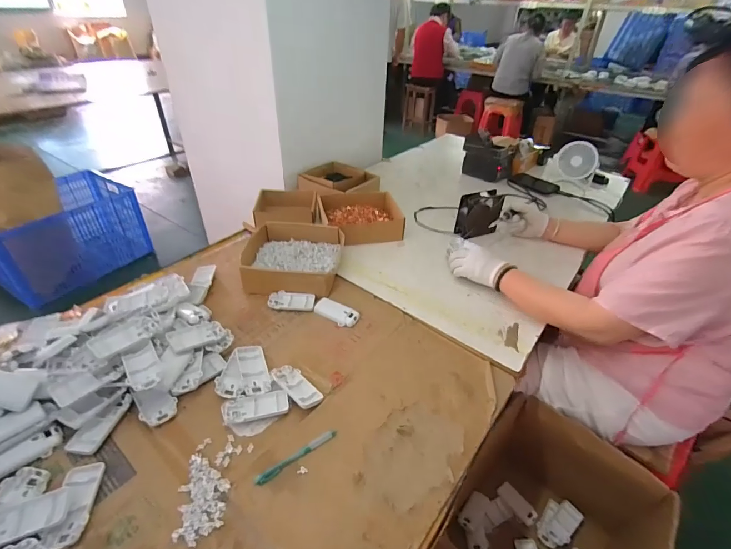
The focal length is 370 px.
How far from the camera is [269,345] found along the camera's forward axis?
678 mm

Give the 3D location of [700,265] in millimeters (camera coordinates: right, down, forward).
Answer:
(515, -14, 571)

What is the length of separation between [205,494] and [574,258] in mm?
915

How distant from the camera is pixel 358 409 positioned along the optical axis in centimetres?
59.2

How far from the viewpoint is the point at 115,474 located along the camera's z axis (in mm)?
499

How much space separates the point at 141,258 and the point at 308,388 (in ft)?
5.796

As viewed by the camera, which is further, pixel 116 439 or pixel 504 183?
pixel 504 183

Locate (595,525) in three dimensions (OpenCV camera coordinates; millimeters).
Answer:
(484, 530, 782)

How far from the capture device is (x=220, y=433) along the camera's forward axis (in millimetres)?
552

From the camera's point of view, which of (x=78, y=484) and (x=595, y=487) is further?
(x=595, y=487)

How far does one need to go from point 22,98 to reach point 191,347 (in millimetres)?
1999

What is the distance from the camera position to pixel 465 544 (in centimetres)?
76.7

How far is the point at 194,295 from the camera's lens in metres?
0.753

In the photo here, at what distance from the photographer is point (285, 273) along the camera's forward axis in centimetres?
77.9

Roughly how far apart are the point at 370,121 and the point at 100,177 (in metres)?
1.471

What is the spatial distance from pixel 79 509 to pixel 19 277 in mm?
1571

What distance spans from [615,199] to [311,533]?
1.255 meters

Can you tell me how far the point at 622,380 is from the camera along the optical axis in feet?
2.399

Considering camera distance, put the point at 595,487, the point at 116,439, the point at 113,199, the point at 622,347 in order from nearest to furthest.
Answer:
the point at 116,439
the point at 622,347
the point at 595,487
the point at 113,199

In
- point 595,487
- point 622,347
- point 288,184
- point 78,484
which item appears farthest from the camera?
point 288,184

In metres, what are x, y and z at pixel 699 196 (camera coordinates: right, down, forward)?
(0.619, -0.144, 0.688)

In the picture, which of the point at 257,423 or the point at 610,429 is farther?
the point at 610,429

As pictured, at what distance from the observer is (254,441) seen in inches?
21.47
